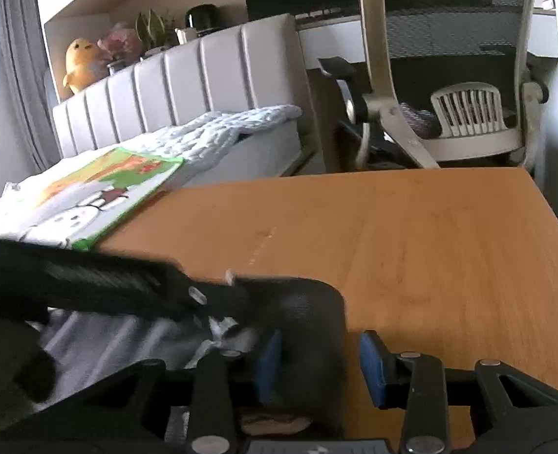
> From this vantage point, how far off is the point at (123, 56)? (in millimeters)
1676
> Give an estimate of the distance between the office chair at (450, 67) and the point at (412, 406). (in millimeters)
850
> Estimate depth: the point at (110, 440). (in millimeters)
53
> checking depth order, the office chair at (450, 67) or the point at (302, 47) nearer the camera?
office chair at (450, 67)
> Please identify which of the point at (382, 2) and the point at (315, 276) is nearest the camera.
point at (315, 276)
